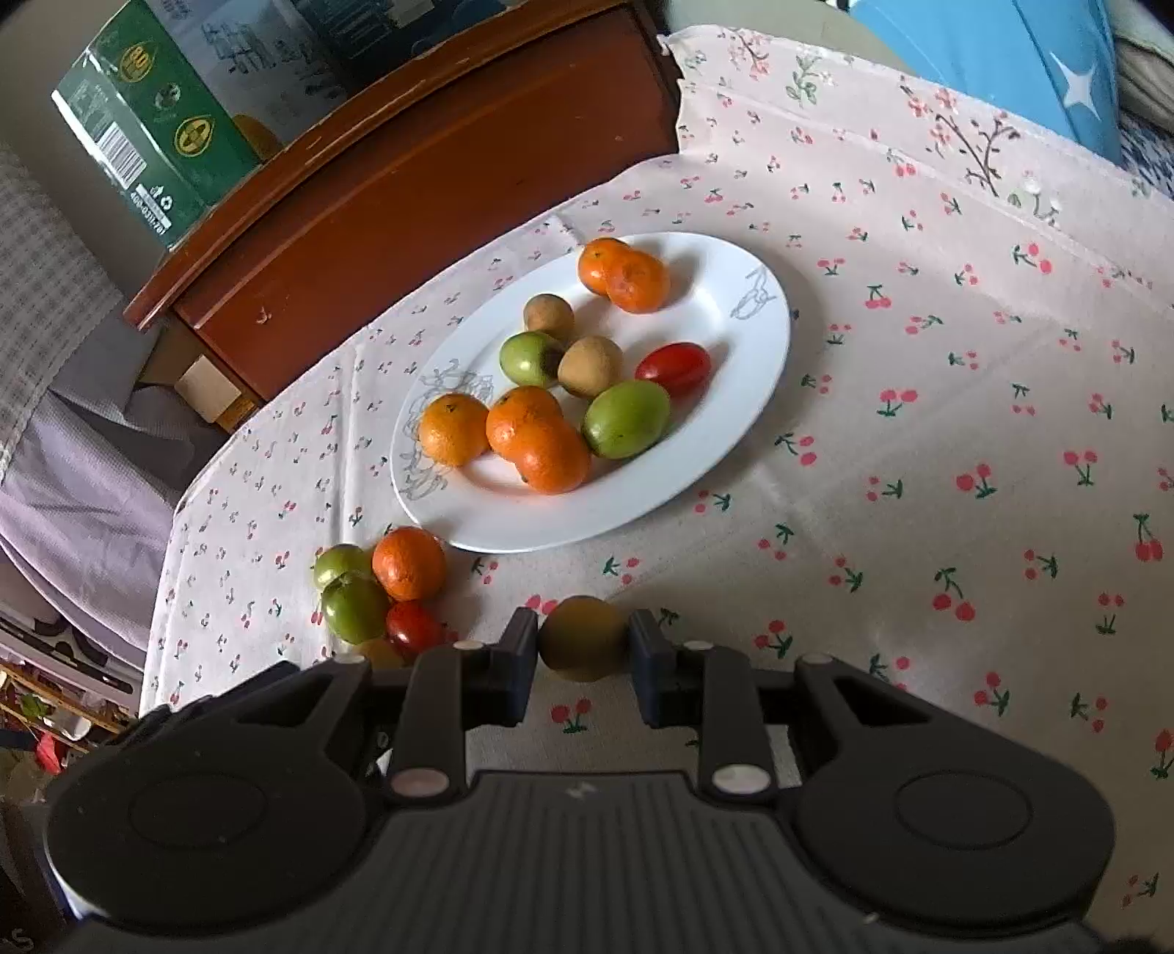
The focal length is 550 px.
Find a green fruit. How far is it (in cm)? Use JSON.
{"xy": [625, 419], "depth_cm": 19.7}
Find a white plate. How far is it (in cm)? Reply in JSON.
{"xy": [727, 303], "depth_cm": 23.6}
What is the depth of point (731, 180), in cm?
31.9
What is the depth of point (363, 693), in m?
0.082
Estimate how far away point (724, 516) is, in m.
0.184
